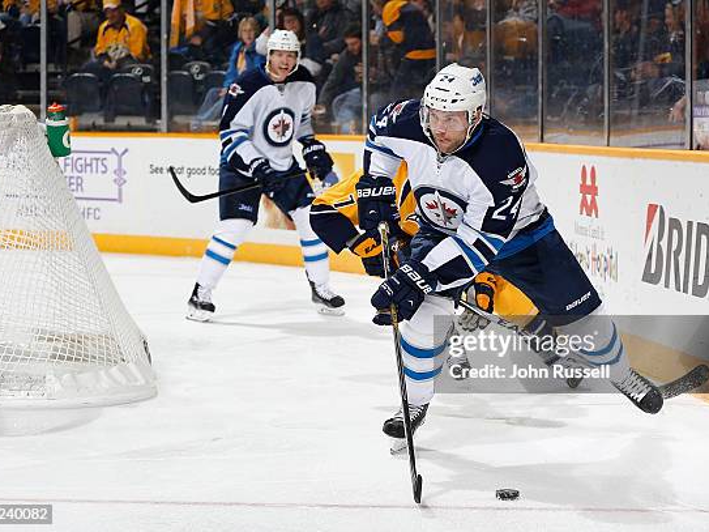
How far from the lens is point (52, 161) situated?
356 inches

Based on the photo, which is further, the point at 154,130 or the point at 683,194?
the point at 154,130

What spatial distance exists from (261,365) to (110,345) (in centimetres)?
159

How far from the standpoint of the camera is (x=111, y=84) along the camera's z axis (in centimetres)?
1910

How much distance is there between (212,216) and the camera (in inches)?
672

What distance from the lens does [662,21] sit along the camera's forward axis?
10810mm

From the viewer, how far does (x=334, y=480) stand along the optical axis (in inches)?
265

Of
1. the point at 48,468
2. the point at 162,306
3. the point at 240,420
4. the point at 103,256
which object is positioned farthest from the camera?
the point at 103,256

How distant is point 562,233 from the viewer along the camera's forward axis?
36.7ft

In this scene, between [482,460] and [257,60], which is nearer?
[482,460]

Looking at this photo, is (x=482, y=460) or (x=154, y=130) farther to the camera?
(x=154, y=130)

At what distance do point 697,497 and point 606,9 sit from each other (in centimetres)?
569

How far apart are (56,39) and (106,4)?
416mm

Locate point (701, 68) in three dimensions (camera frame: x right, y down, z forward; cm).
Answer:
(123, -70, 1004)

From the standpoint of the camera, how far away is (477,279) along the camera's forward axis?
969 cm

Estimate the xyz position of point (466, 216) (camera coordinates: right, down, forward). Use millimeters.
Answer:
(279, -123, 7066)

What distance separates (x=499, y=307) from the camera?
36.8 ft

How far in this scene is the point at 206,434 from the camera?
7841 mm

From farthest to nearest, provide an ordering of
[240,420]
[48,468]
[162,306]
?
[162,306], [240,420], [48,468]

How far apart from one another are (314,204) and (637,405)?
1.08 meters

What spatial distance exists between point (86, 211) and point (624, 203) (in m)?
8.37

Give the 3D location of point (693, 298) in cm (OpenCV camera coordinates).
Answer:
(104, 10, 867)

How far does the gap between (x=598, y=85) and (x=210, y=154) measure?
4982 millimetres
